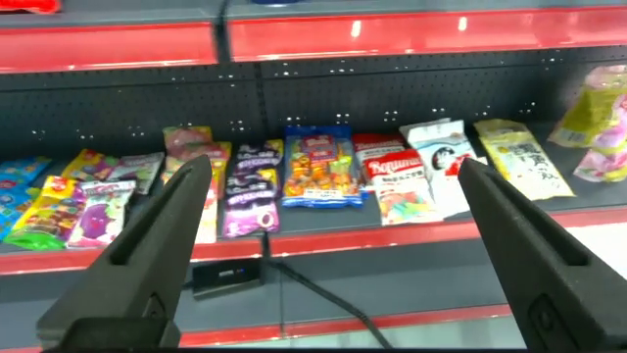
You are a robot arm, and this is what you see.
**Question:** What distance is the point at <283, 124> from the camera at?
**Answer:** The point at <283, 124> is at a depth of 77.5 cm.

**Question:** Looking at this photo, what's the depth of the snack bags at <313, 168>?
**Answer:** In camera coordinates, the snack bags at <313, 168> has a depth of 68.9 cm.

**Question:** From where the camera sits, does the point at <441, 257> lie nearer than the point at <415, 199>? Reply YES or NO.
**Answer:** NO

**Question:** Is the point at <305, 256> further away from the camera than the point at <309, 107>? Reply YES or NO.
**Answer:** YES

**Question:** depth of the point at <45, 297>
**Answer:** The point at <45, 297> has a depth from the camera of 94.6 cm.

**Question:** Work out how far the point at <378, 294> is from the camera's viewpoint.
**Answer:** From where the picture was taken, the point at <378, 294> is about 93.9 cm away.

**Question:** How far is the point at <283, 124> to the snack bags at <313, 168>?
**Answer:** The 3D distance between the point at <283, 124> and the snack bags at <313, 168> comes to 15.6 cm.

